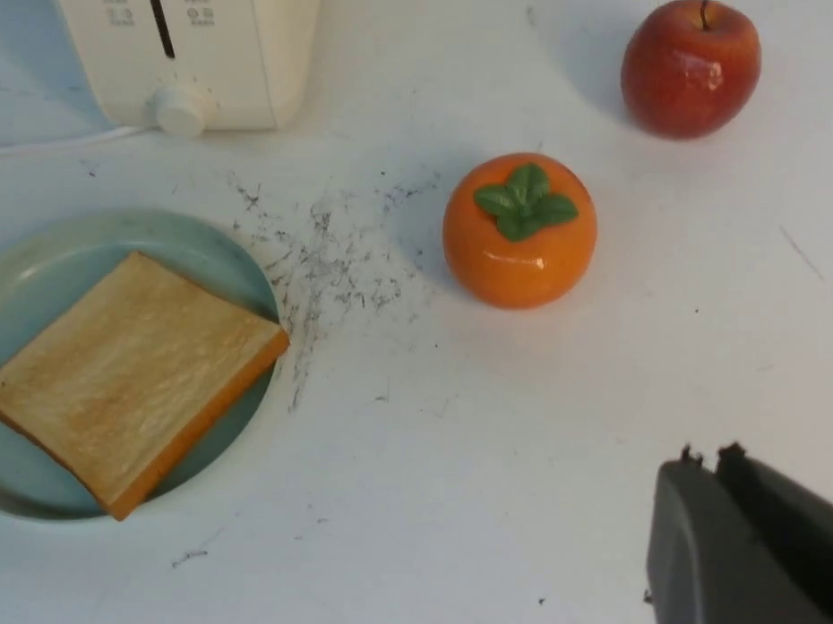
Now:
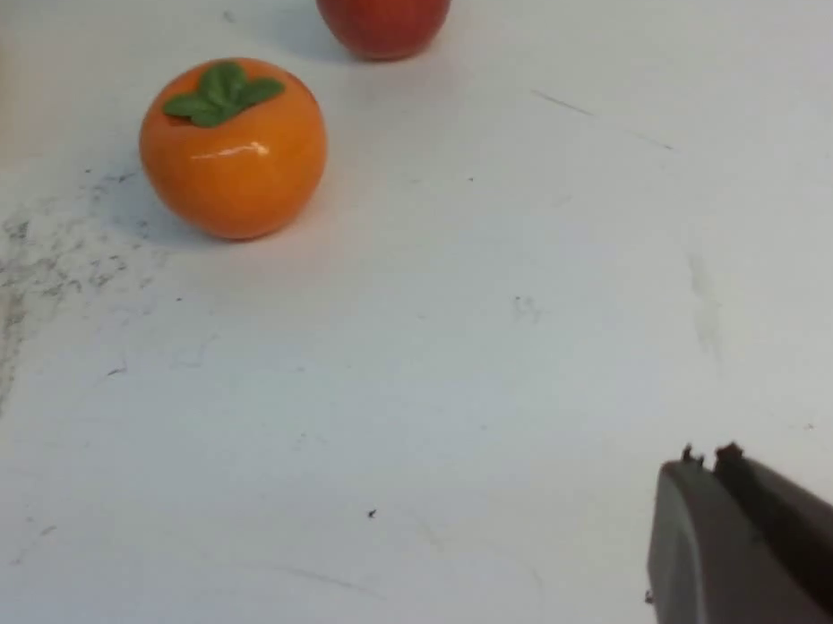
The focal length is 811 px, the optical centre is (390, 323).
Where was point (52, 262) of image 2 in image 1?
[345, 267]
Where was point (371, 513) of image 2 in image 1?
[541, 600]
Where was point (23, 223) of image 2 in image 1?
[327, 213]
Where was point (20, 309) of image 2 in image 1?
[317, 306]
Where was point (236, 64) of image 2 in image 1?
[543, 169]
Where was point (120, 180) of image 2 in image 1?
[407, 194]
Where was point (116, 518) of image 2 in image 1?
[369, 529]
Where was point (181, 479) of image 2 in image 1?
[416, 515]
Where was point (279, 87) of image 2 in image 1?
[573, 212]
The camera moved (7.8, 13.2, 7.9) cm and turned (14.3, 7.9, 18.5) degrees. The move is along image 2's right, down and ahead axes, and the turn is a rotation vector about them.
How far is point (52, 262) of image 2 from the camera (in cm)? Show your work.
Match in image 1: (345, 267)
Lens distortion: small
Without the rotation = (345, 267) rotated by (-14.3, -7.9, -18.5) degrees = (248, 505)
Disparity in y = 505 − 262 = 243 px
Pixels from centre = 505 − 323 = 182 px
Depth = (focal length × move down − pixels from centre × move ahead) / disparity = (811 × 13.2 − 182 × 7.9) / 243 = (10705.2 − 1437.8) / 243 = 9267.4 / 243 = 38.1 cm
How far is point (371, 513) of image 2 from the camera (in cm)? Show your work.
Match in image 1: (541, 600)
Lens distortion: small
Without the rotation = (541, 600) rotated by (-14.3, -7.9, -18.5) degrees = (561, 785)
Disparity in y = 785 − 513 = 272 px
Pixels from centre = 785 − 323 = 462 px
Depth = (focal length × move down − pixels from centre × move ahead) / disparity = (811 × 13.2 − 462 × 7.9) / 272 = (10705.2 − 3649.8) / 272 = 7055.4 / 272 = 25.9 cm
